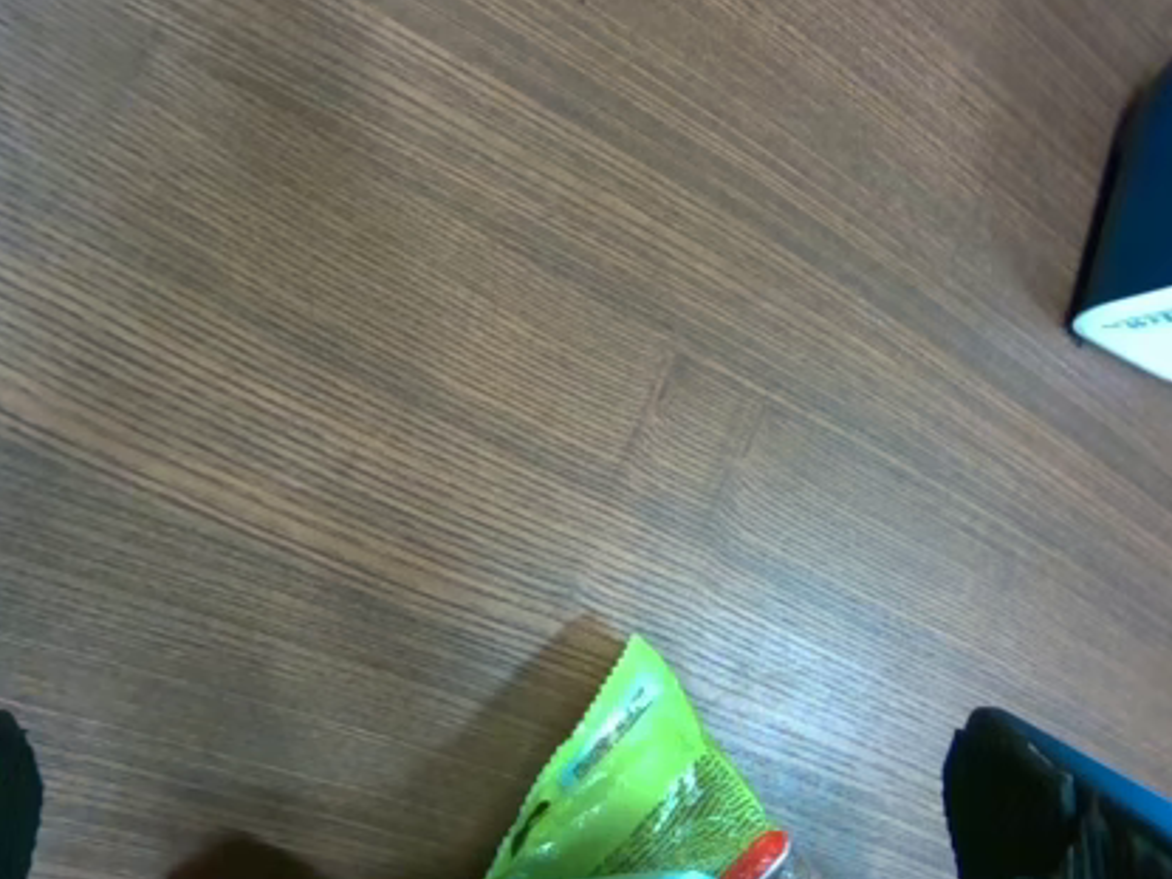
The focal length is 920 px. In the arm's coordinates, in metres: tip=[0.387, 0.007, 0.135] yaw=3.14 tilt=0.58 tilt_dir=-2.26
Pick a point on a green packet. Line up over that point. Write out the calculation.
Green packet: pixel (642, 804)
Where the gripper would land: (266, 558)
Gap right in the picture ≈ 0.103 m
Gap up in the picture ≈ -0.074 m
Picture right, in the arm's axes = (cos(yaw), sin(yaw)) = (cos(3.14), sin(3.14)) = (-1.000, 0.002)
Picture up, in the arm's axes = (-sin(yaw), cos(yaw)) = (-0.002, -1.000)
Move = gap right * picture right + gap up * picture up = 0.103 * (-1.000, 0.002) + (-0.074) * (-0.002, -1.000) = (-0.103, 0.074) m
Target = tip + move = (0.387, 0.007) + (-0.103, 0.074) = (0.284, 0.081) m
Length of the move = sqrt((-0.103)^2 + 0.074^2) = 0.127 m
Lined up to begin with (within 0.02 m)? 0.127 >= 0.02, so no
